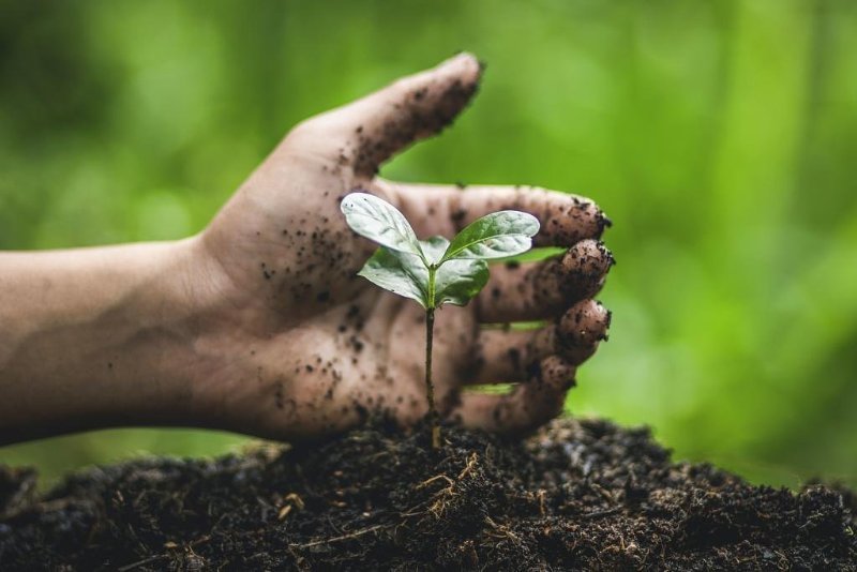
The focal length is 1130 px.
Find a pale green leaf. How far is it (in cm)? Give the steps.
Pixel: (494, 237)
Edges: (444, 254), (538, 223)
Size in pixels = sqrt((538 - 444)**2 + (254 - 223)**2) = 99 px
True size ~ 3.8 cm
Depth = focal length * true size / size in pixels = 1130 * 3.8 / 99 = 43.4 cm
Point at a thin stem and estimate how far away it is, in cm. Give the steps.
Pixel: (427, 359)
Edges: (430, 265), (432, 447)
Size in pixels = sqrt((432 - 430)**2 + (447 - 265)**2) = 182 px
True size ~ 7.0 cm
Depth = focal length * true size / size in pixels = 1130 * 7.0 / 182 = 43.5 cm
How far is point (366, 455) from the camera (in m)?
0.47
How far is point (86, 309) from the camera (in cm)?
51.6
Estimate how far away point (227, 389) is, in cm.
51.8
